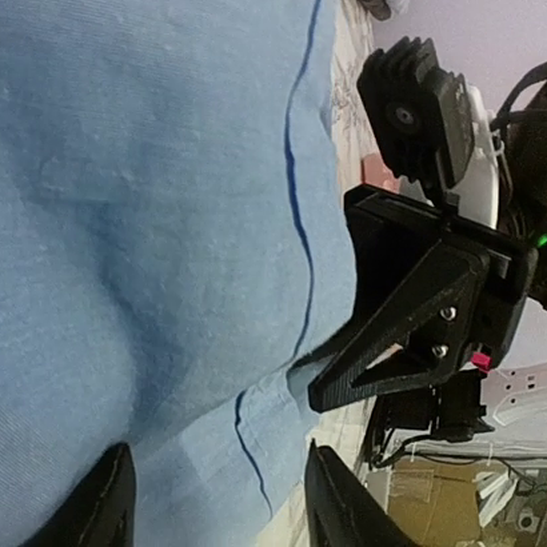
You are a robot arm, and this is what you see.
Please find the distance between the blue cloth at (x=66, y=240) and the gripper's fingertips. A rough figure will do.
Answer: It measures 61 mm.
